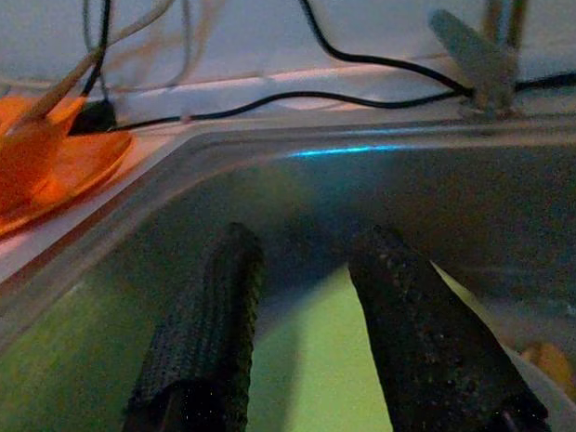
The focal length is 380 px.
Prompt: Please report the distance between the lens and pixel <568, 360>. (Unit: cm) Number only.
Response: 30

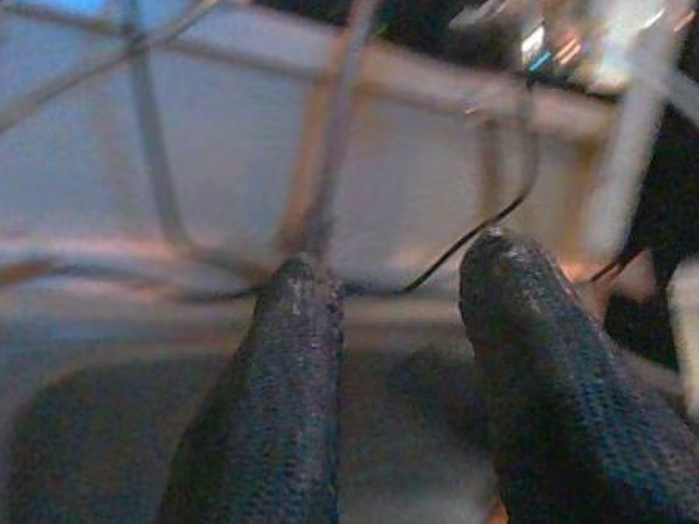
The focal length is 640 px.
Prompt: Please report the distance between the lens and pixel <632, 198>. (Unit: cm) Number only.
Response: 58

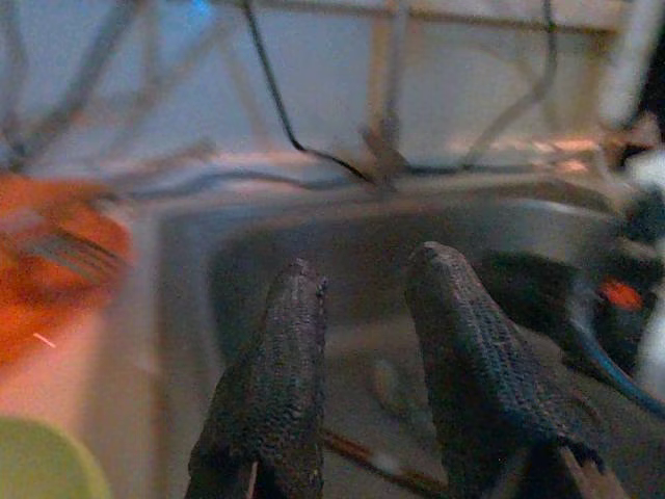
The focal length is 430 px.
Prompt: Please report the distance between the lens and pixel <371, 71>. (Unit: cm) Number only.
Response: 48

